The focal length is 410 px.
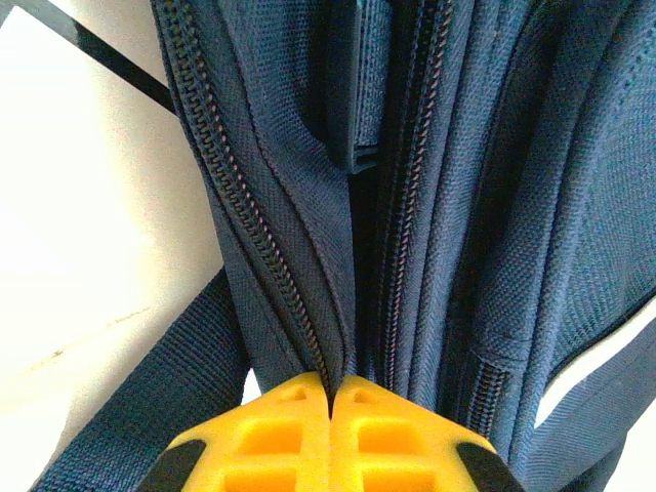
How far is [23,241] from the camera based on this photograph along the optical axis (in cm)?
7.4

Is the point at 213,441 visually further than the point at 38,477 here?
No

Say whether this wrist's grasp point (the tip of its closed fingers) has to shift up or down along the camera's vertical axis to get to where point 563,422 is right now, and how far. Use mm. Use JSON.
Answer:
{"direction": "down", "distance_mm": 26}

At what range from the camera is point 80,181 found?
7.8cm

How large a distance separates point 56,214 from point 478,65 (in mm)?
86

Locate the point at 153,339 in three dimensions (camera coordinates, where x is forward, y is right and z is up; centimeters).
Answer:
(9.4, -4.0, -2.1)

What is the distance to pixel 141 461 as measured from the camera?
96 millimetres

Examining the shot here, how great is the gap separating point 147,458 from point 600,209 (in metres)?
0.129

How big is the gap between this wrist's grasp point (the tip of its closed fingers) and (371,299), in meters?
0.024

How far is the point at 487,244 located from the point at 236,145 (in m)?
0.063

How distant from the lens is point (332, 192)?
8.5cm

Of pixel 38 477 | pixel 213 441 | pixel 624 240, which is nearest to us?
pixel 213 441

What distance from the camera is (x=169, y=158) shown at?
8.9cm

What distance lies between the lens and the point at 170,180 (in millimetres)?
90

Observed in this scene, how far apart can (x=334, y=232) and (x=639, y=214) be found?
90 mm

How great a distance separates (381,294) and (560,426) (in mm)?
95

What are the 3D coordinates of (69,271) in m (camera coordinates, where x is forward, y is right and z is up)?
(0.080, -0.051, -0.005)

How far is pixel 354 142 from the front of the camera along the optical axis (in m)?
0.081

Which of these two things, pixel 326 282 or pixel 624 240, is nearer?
pixel 326 282

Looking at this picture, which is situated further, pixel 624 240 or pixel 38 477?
pixel 624 240

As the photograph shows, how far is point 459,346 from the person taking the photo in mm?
106

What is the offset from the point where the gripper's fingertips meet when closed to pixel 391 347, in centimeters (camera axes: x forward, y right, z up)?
(0.3, 1.4, 1.0)

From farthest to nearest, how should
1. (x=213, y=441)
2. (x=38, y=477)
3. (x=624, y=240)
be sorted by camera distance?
(x=624, y=240) → (x=38, y=477) → (x=213, y=441)

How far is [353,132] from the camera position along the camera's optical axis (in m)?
0.080

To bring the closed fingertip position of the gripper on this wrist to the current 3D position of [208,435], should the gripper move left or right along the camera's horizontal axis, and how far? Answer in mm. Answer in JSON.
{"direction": "left", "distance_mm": 20}

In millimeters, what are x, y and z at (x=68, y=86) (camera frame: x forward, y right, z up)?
(74, -47, 30)

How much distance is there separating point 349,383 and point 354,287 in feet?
0.069
